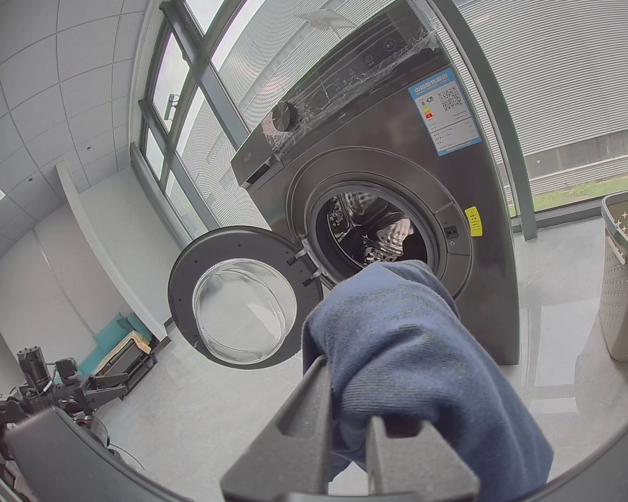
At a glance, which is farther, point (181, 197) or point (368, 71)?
point (181, 197)

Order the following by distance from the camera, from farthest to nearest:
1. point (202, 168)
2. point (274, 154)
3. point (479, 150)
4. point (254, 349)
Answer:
1. point (202, 168)
2. point (254, 349)
3. point (274, 154)
4. point (479, 150)

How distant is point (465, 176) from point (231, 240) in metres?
0.53

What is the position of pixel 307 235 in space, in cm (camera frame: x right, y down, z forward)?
(-1.7, -4.1, 58.0)

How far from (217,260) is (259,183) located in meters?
0.23

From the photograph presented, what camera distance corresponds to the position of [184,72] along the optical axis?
1484 millimetres

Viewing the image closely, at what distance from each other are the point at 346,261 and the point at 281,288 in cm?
20.3

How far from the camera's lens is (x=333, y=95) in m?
0.29

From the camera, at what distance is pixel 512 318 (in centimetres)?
32.5

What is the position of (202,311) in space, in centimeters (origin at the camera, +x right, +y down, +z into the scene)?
(-31.9, 17.2, 57.3)

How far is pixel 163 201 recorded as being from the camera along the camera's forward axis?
3.23 metres

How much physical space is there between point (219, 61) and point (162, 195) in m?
2.75

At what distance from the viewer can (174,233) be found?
11.384 ft

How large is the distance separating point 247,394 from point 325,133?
45.63 inches

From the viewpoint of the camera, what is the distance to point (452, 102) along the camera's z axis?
0.21m

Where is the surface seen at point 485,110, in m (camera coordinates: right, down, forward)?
(0.666, -0.566, 0.578)

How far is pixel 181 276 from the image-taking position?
0.55 m

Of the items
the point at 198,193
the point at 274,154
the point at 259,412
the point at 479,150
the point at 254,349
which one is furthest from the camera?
the point at 198,193

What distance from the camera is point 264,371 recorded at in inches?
40.78

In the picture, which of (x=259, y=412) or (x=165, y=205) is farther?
(x=165, y=205)

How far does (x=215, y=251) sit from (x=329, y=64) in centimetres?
49.4

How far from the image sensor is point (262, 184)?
553 mm

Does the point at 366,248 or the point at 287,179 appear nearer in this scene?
the point at 287,179
